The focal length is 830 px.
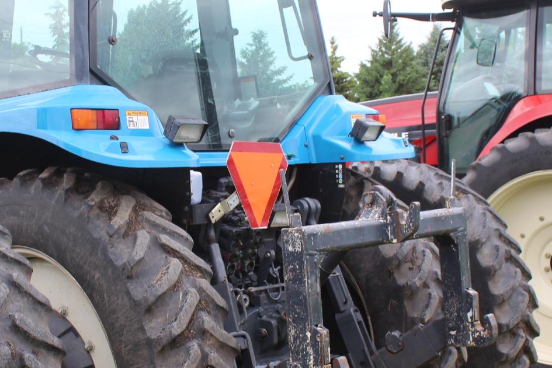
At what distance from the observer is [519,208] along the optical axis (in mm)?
6369

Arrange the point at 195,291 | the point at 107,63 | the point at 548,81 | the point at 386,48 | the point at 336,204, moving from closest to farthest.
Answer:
the point at 195,291, the point at 107,63, the point at 336,204, the point at 548,81, the point at 386,48

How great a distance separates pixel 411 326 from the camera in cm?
335

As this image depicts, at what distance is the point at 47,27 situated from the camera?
3.29 metres

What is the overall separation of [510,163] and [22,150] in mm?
3954

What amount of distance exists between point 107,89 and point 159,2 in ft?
1.88

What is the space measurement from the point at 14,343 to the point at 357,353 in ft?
4.52

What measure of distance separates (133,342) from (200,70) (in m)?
1.28

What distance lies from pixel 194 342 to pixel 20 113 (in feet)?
3.33

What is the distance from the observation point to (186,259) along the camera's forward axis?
275 cm

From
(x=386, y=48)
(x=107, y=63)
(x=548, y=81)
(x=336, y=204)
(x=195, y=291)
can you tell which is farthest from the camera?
(x=386, y=48)

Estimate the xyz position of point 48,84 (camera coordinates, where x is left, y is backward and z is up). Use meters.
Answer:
(0.89, -3.18, 0.39)

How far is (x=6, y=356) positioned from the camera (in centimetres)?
226

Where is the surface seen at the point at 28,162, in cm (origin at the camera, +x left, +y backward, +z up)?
(103, -338, 9)

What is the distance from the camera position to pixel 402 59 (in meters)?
31.2

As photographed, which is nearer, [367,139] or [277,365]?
[277,365]

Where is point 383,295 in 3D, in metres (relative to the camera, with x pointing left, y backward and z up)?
(-0.44, -3.43, -0.46)

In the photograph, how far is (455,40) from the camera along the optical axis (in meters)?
7.34

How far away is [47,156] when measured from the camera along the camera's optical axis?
3.23m

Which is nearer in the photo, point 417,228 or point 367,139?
point 417,228

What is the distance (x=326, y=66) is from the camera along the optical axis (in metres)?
4.06

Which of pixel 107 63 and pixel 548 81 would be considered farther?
pixel 548 81

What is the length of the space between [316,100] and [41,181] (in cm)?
140
